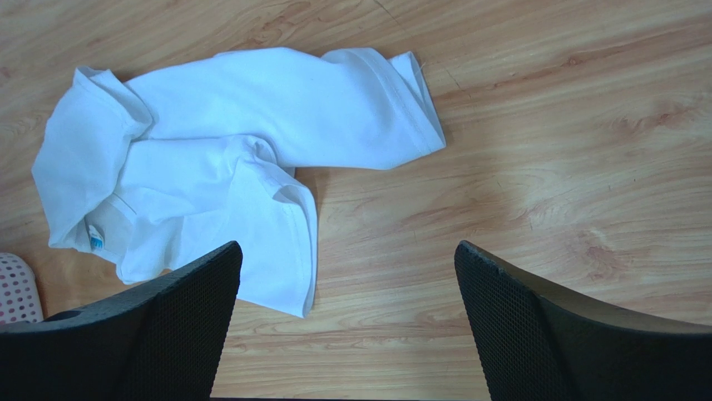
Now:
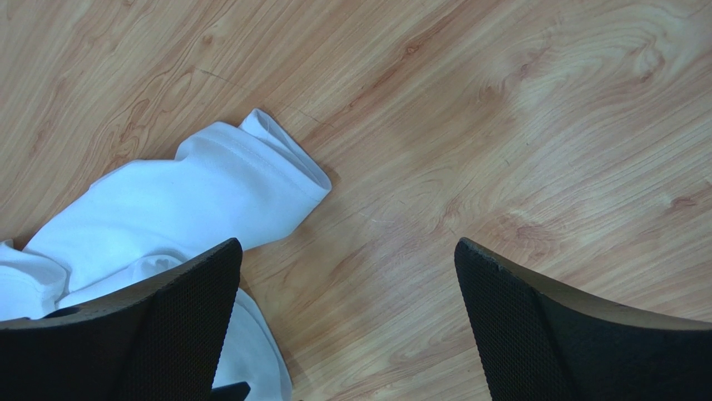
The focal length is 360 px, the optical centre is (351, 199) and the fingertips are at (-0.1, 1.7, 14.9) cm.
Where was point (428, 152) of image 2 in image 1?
[544, 152]
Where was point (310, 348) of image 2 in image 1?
[347, 278]
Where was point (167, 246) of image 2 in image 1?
[269, 133]
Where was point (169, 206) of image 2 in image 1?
[294, 98]
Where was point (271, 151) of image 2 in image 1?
[408, 92]
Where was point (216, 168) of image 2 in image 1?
[358, 84]
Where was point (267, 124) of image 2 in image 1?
[415, 69]
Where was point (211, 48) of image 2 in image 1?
out of view
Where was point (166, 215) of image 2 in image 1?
[286, 105]
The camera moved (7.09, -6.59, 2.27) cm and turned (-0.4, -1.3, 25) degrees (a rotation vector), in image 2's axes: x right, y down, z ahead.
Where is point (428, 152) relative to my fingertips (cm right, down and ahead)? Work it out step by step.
Match in image 1: (544, 152)
Lens distortion: small
Without the rotation = (544, 152) rotated by (0.4, 1.3, -25) degrees = (516, 69)
Parallax in x = 516 - 428 = 88 px
Pixels from centre = 516 - 351 = 165 px
Depth = (focal length * move right - pixels from centre * move ahead) / parallax = (360 * 7.09 - 165 * 2.27) / 88 = (2552.4 - 374.55) / 88 = 2177.85 / 88 = 24.7 cm
Right of the camera = (x - centre x) * depth / focal length = (428 - 351) * 24.7 / 360 = 5.3 cm
Down from the camera = (y - centre y) * depth / focal length = (152 - 199) * 24.7 / 360 = -3.2 cm
Offset = (right, down, depth) - fingertips = (5.3, -3.2, 24.7) - (-0.1, 1.7, 14.9) = (5.4, -4.9, 9.8) cm
Between the fingers? no
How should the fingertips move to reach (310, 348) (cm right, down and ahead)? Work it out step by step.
Match in image 1: (347, 278)
Lens distortion: small
Without the rotation = (347, 278) rotated by (0.4, 1.3, -25) degrees = (388, 268)
Parallax in y = 268 - 348 = -80 px
Pixels from centre = 268 - 199 = 69 px
Depth = (focal length * move down - pixels from centre * move ahead) / parallax = (360 * (-6.59) - 69 * 2.27) / (-80) = (-2372.4 - 156.63) / (-80) = -2529.03 / (-80) = 31.6 cm
Right of the camera = (x - centre x) * depth / focal length = (310 - 351) * 31.6 / 360 = -3.6 cm
Down from the camera = (y - centre y) * depth / focal length = (348 - 199) * 31.6 / 360 = 13.1 cm
Offset = (right, down, depth) - fingertips = (-3.6, 13.1, 31.6) - (-0.1, 1.7, 14.9) = (-3.5, 11.4, 16.7) cm
Between the fingers? no
